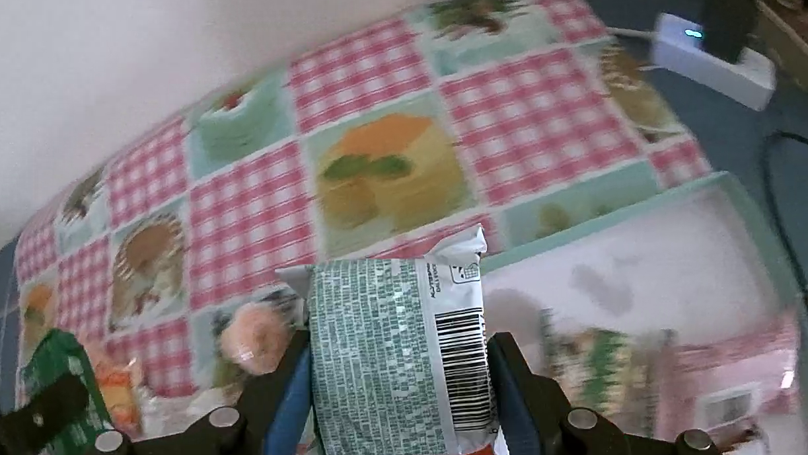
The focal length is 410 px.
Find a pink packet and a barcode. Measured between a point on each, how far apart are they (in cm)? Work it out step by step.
Pink packet: pixel (715, 385), depth: about 14.5 cm
Barcode: pixel (462, 344), depth: about 10.0 cm
Difference across the image: about 14.8 cm
Depth difference = 14.5 - 10.0 = 4.5 cm
Total distance = sqrt(difference across the image^2 + depth difference^2) = sqrt(14.8^2 + 4.5^2) = 15.5 cm
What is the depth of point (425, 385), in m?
0.097
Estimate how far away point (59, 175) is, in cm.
42.3
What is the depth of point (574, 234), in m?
0.219
